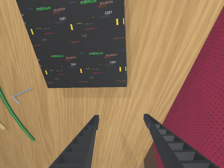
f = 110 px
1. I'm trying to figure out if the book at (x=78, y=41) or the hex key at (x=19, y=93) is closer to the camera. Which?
The book is nearer.
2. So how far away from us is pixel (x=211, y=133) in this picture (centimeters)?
I'd say 38.3 cm.
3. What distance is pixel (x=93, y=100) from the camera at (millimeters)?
I'd estimate 200 mm.
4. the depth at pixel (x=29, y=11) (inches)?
Depth: 5.1 in.
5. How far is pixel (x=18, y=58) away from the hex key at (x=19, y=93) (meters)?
roughly 0.070 m
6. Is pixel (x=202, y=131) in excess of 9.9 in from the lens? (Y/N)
Y.
